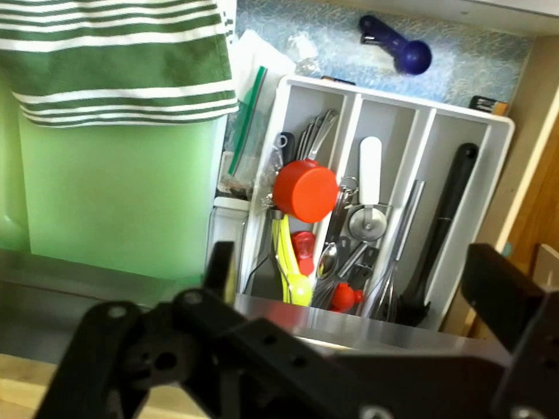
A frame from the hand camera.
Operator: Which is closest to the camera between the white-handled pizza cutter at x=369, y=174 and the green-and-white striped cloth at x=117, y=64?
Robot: the green-and-white striped cloth
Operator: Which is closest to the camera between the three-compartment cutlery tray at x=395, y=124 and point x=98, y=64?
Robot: point x=98, y=64
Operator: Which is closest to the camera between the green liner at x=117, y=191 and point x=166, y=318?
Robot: point x=166, y=318
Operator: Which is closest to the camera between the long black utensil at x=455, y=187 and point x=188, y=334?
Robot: point x=188, y=334
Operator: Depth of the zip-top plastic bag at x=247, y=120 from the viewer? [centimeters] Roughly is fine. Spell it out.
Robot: sixty-three centimetres
